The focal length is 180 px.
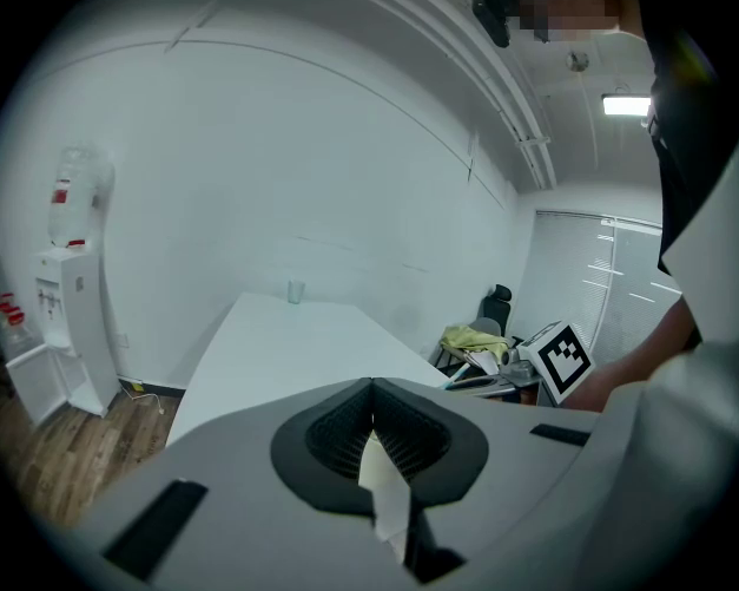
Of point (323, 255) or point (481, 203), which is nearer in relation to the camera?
point (323, 255)

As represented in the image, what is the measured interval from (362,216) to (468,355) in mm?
1380

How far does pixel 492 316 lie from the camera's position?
1.918 m

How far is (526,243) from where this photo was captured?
1.892 metres

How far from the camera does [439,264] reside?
137.5 centimetres

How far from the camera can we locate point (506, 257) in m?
2.036

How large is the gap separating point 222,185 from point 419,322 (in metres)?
1.545

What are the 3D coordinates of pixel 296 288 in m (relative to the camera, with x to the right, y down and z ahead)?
(-0.325, -0.031, 0.757)

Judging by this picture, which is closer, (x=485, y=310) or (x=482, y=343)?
(x=482, y=343)

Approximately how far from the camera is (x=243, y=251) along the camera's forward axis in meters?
0.713

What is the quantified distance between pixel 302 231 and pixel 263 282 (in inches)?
12.48

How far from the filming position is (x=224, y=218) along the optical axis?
2.061 ft

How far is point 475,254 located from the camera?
1.619 meters

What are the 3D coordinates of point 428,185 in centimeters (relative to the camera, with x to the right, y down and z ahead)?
(42.5, -78.9, 112.5)

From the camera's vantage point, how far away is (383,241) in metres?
1.069

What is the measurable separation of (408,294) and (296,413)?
49.72 inches

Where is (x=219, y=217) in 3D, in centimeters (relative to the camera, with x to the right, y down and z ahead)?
(-66.9, -34.7, 61.6)

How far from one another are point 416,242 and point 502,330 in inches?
71.06

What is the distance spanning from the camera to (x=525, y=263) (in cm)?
192.3

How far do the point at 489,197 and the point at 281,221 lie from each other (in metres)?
2.012

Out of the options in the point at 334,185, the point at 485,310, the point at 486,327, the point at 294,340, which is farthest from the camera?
the point at 485,310

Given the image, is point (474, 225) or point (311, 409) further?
point (474, 225)

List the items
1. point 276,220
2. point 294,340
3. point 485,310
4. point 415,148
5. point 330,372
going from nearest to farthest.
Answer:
point 330,372, point 294,340, point 276,220, point 415,148, point 485,310
